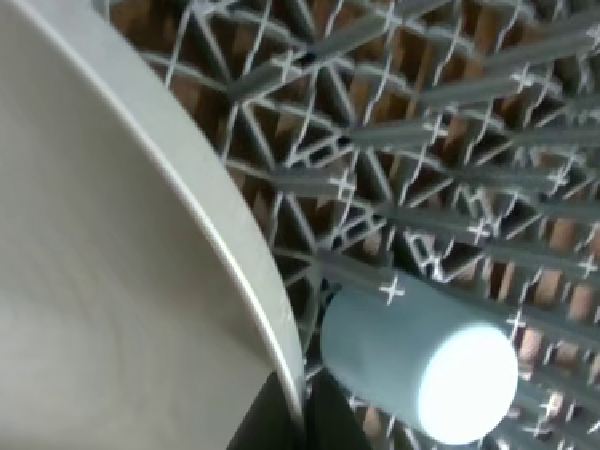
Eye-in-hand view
The length of the light-blue cup is what (inches)? Round it. Reply in plain English.
About 4 inches.
Tell me if the light-blue cup would slide into a 5.5 inches opening without touching the sides.
Yep.
